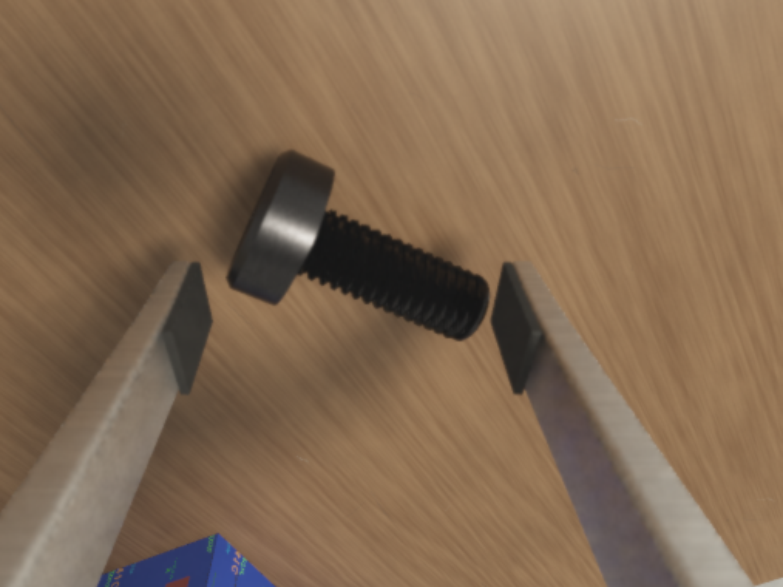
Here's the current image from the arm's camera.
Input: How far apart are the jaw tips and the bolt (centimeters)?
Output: 1.1 centimeters
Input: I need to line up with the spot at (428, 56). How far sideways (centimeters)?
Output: right by 1.9 centimeters
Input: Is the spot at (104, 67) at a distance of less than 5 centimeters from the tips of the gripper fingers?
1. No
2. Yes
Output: 1
